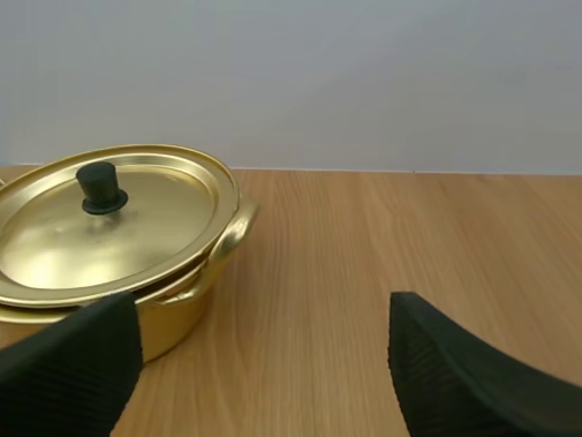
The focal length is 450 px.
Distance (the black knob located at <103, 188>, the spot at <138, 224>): 1.2in
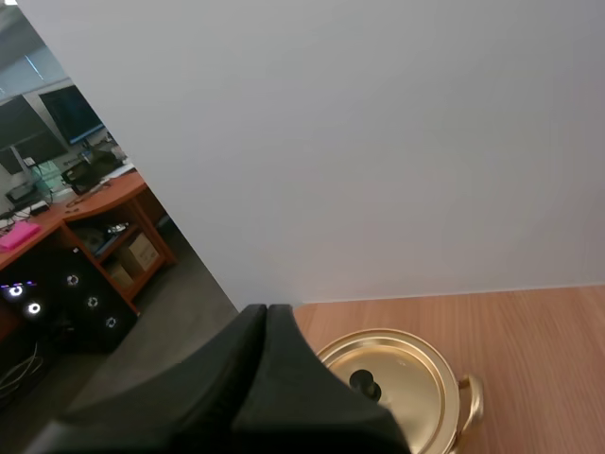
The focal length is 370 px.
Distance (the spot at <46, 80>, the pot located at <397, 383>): 138.3in
